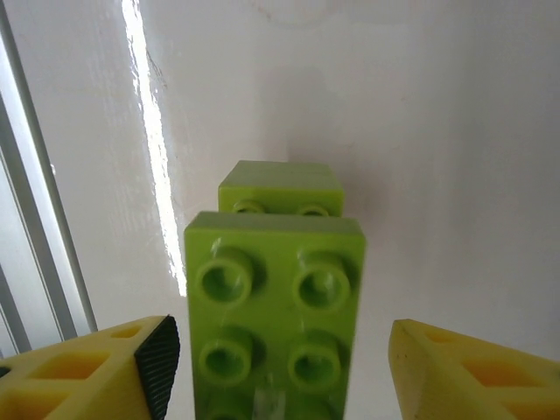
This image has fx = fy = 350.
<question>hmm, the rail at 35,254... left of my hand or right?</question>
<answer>Left</answer>
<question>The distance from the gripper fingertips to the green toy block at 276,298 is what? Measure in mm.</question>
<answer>Roughly 37 millimetres</answer>
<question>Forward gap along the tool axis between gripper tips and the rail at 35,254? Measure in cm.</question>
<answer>Roughly 8 centimetres</answer>
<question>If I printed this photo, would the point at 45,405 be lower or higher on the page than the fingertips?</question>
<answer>Lower</answer>
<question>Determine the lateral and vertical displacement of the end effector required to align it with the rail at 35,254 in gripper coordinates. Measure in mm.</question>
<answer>131 millimetres left, then 29 millimetres down</answer>
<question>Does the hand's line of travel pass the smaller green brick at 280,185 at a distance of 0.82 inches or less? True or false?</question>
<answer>False</answer>
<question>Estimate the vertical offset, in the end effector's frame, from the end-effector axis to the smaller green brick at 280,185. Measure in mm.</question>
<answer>38 millimetres up</answer>
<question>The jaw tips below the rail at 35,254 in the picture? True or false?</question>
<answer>True</answer>
